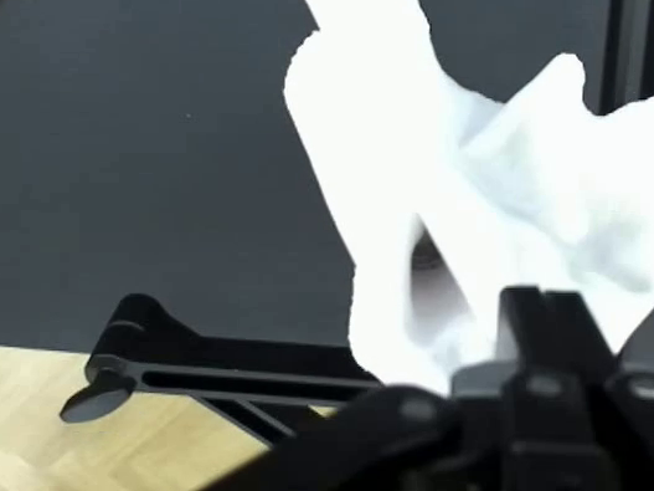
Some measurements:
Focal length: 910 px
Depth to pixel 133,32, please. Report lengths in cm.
Around 56.0 centimeters.
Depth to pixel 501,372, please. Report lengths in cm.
Around 14.6 centimeters.
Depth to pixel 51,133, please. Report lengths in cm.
Around 60.0 centimeters.
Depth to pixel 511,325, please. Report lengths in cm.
Around 15.2 centimeters.
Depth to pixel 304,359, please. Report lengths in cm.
Around 44.2 centimeters.
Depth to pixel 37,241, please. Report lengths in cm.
Around 64.1 centimeters.
